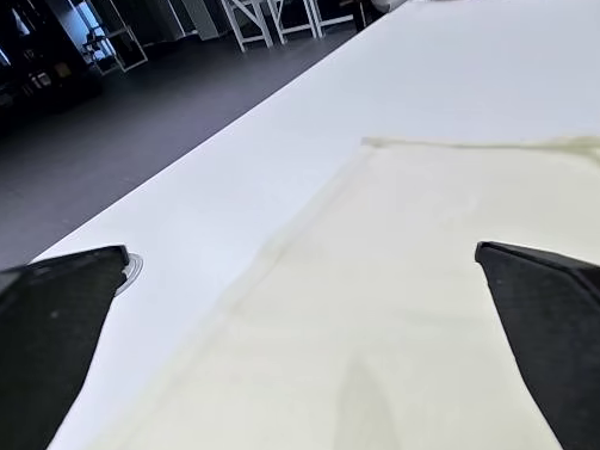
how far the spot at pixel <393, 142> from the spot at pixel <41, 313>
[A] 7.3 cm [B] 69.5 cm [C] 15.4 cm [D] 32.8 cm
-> [D] 32.8 cm
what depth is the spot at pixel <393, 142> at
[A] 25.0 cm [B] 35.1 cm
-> [B] 35.1 cm
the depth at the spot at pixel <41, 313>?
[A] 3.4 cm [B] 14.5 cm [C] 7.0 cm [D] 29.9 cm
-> [C] 7.0 cm
